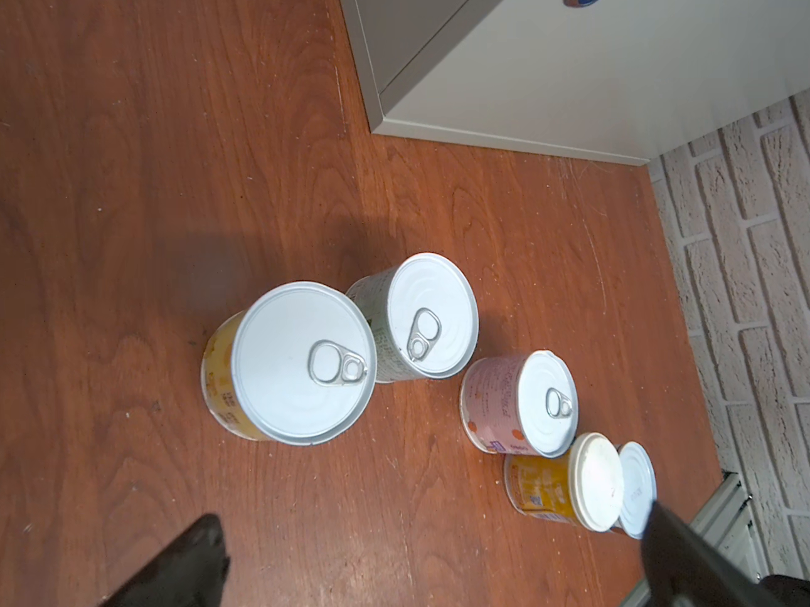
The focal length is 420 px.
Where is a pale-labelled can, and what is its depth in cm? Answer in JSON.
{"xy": [516, 392], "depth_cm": 30.6}
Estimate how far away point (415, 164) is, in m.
0.37
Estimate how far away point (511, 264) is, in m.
0.43
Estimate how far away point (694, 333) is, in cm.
73.3
